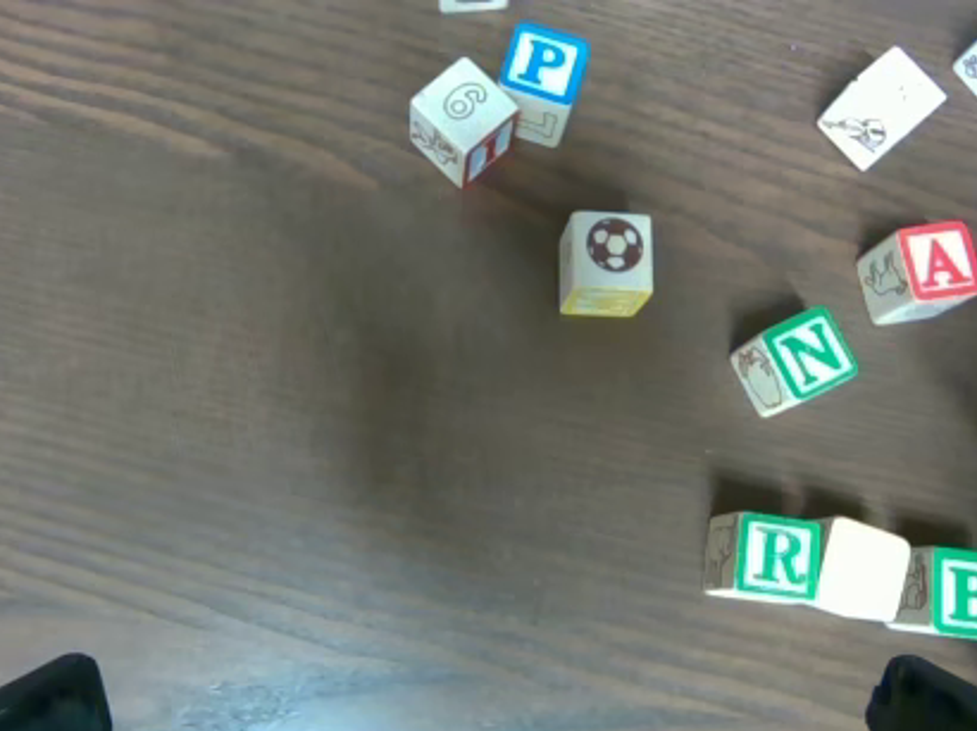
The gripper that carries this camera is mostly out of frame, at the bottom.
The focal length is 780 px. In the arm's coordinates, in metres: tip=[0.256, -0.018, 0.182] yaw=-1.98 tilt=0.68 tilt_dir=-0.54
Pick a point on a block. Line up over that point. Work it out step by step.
Block: pixel (892, 96)
Where the gripper would land: (422, 633)
Error right in the image ~ 0.179 m
Error up in the image ~ 0.210 m
Image right, in the arm's axes = (cos(yaw), sin(yaw)) = (cos(-1.98), sin(-1.98)) = (-0.398, -0.917)
Image up, in the arm's axes = (-sin(yaw), cos(yaw)) = (0.917, -0.398)
Move = error right * image right + error up * image up = 0.179 * (-0.398, -0.917) + 0.210 * (0.917, -0.398) = (0.121, -0.248) m
Goal = tip + move = (0.256, -0.018) + (0.121, -0.248) = (0.377, -0.266) m
Length of the move = sqrt(0.121**2 + (-0.248)**2) = 0.276 m
Lined up already (within 0.02 m)? 0.276 >= 0.02, so no
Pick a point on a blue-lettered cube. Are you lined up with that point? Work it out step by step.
Blue-lettered cube: pixel (549, 55)
Where the gripper would land: (422, 633)
Error right in the image ~ 0.040 m
Error up in the image ~ 0.216 m
Image right, in the arm's axes = (cos(yaw), sin(yaw)) = (cos(-1.98), sin(-1.98)) = (-0.398, -0.917)
Image up, in the arm's axes = (-sin(yaw), cos(yaw)) = (0.917, -0.398)
Move = error right * image right + error up * image up = 0.040 * (-0.398, -0.917) + 0.216 * (0.917, -0.398) = (0.182, -0.123) m
Goal = tip + move = (0.256, -0.018) + (0.182, -0.123) = (0.438, -0.141) m
Length of the move = sqrt(0.182**2 + (-0.123)**2) = 0.220 m
Lined up (within 0.02 m)? 0.220 >= 0.02, so no
